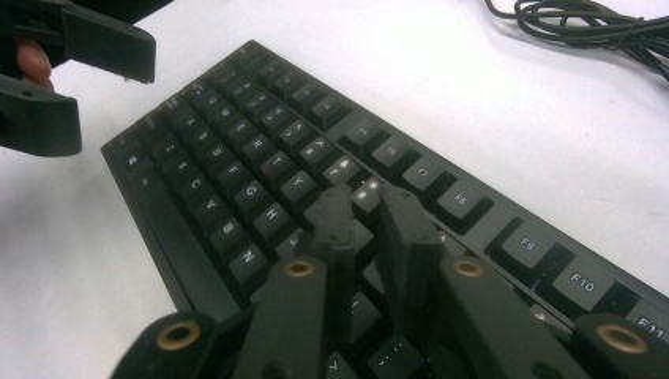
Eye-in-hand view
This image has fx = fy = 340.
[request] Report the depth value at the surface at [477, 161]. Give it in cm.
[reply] 16.9 cm
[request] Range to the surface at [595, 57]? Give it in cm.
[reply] 18.8 cm
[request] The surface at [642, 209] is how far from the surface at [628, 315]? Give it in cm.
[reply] 6.1 cm
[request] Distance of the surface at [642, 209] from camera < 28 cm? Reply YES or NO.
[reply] YES
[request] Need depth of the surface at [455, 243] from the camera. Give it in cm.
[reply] 12.4 cm
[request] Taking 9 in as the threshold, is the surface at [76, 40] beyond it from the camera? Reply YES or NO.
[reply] NO
